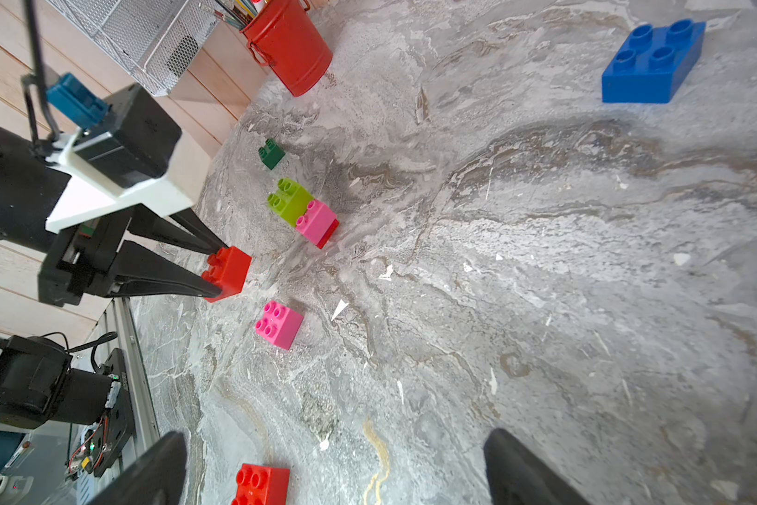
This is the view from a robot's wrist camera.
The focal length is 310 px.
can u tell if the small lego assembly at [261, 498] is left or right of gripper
left

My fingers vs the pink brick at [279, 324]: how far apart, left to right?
5.4 cm to the left

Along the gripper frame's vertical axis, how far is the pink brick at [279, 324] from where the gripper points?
7.6 cm down

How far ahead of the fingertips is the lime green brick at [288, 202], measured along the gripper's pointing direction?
21.1 cm

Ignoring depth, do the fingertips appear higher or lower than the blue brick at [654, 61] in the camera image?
lower

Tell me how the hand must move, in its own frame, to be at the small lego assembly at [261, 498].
5.3 cm to the left, 13.4 cm down and 6.1 cm forward

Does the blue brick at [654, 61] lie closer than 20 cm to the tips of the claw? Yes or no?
no

